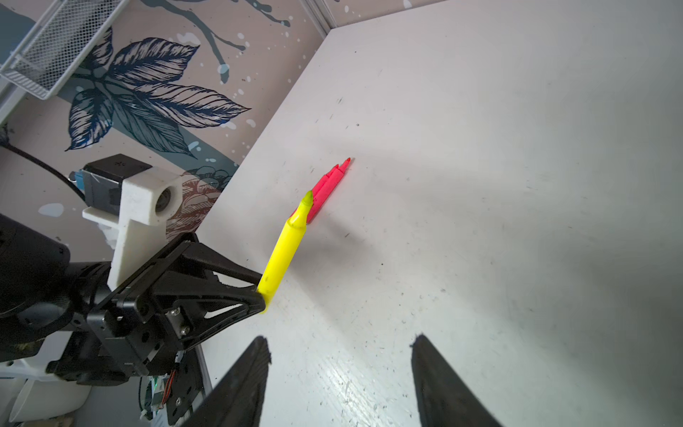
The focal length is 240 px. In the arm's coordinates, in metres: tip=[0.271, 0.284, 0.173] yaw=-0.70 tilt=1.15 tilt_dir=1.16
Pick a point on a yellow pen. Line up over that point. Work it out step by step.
Yellow pen: pixel (292, 233)
Where the gripper would land: (438, 366)
Offset right in the picture ≈ -0.053 m
Offset up in the picture ≈ 0.073 m
Picture right, in the arm's axes = (cos(yaw), sin(yaw)) = (cos(-0.70), sin(-0.70)) = (0.765, -0.644)
Picture up, in the arm's axes = (-sin(yaw), cos(yaw)) = (0.644, 0.765)
Move = offset right × picture right + offset up × picture up = -0.053 × (0.765, -0.644) + 0.073 × (0.644, 0.765) = (0.006, 0.090) m
Goal = tip + move = (0.271, 0.284) + (0.006, 0.090) = (0.277, 0.374) m
Length of the move = √(0.006² + 0.090²) = 0.090 m
Lined up to begin with (within 0.02 m)? 0.090 ≥ 0.02, so no
